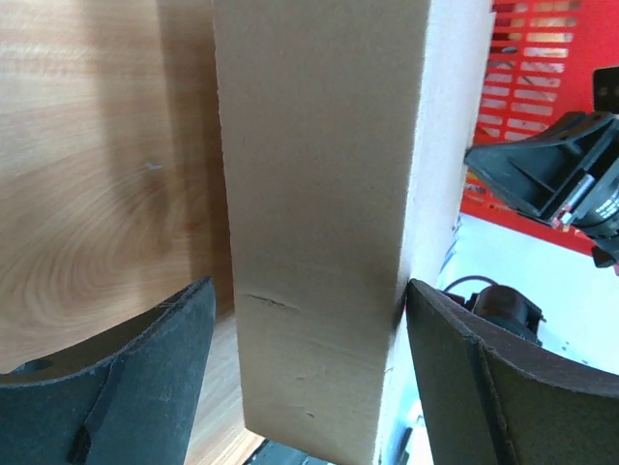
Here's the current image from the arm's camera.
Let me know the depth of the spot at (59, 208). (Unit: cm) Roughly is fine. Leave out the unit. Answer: 12
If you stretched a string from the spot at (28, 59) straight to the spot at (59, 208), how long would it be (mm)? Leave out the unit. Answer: 41
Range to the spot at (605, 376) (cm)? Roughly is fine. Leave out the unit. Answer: 7
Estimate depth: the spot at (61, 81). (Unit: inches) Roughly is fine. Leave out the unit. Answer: 5
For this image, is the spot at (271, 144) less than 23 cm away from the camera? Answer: Yep.
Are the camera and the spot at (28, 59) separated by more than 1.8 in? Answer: Yep.
